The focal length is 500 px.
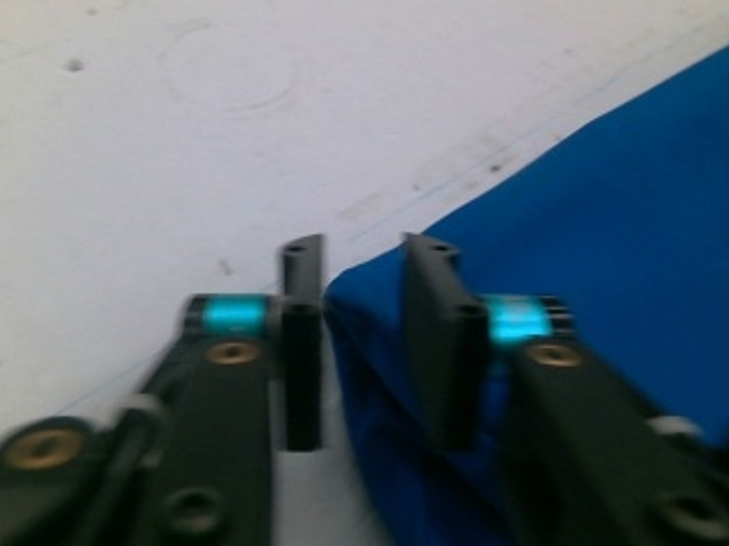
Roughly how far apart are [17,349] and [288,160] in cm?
9.3

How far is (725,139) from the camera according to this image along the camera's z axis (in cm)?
18.5

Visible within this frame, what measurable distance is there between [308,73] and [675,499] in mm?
171

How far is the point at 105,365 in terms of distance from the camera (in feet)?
0.374

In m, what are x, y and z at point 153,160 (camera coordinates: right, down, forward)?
(-0.066, -0.035, 0.149)

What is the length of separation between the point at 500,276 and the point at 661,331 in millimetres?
40

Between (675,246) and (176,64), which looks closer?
(675,246)

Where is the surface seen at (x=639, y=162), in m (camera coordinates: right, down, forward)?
(0.092, -0.037, 0.174)

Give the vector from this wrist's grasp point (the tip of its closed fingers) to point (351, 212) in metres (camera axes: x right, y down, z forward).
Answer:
(-0.004, -0.020, 0.038)

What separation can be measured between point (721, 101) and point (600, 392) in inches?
7.16

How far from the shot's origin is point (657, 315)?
131 mm

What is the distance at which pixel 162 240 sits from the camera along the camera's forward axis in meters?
0.135

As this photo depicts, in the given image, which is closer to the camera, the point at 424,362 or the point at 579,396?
the point at 579,396

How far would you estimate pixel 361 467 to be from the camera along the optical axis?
96 mm

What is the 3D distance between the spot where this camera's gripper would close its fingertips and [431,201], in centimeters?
5.6

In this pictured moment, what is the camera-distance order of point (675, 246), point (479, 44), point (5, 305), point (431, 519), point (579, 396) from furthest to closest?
point (479, 44)
point (675, 246)
point (5, 305)
point (431, 519)
point (579, 396)

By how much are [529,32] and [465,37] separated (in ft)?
0.099

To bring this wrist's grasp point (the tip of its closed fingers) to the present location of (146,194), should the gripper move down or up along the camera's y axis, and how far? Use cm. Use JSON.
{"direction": "up", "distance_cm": 2.5}

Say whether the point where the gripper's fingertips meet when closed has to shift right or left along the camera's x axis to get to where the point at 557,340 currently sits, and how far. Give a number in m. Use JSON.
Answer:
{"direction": "right", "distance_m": 0.029}

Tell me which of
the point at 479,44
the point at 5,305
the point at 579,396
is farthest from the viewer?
the point at 479,44

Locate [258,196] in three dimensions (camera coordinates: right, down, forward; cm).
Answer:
(-3.2, -2.3, 14.8)

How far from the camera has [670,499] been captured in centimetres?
5.1

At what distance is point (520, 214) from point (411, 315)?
68 millimetres

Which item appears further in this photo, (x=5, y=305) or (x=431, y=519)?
(x=5, y=305)

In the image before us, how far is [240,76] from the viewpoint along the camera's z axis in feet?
0.578

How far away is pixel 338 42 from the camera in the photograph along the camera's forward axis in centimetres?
19.5

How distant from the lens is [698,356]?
123 mm
